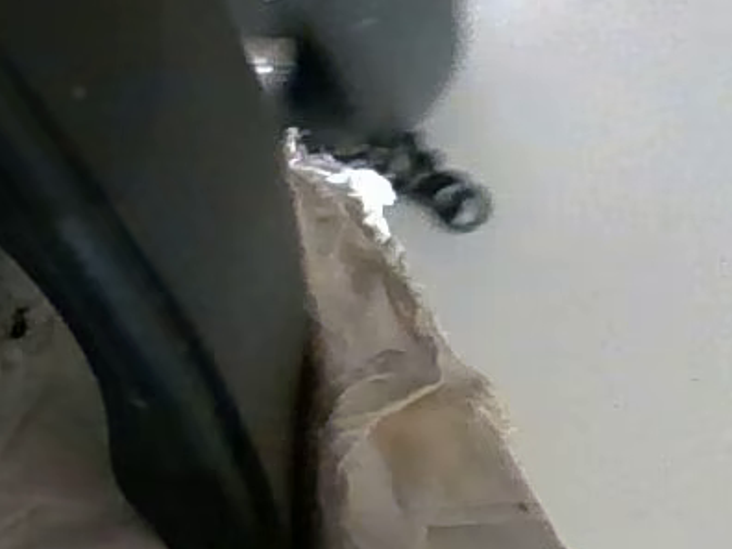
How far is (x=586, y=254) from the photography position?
384mm

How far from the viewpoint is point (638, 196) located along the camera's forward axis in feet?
1.265

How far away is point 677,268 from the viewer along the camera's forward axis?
0.378 meters

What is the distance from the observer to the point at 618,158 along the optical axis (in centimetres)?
39.0

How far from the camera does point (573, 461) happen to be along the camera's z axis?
0.369 meters

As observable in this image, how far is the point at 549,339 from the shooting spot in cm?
37.9

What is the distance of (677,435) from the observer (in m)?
0.365
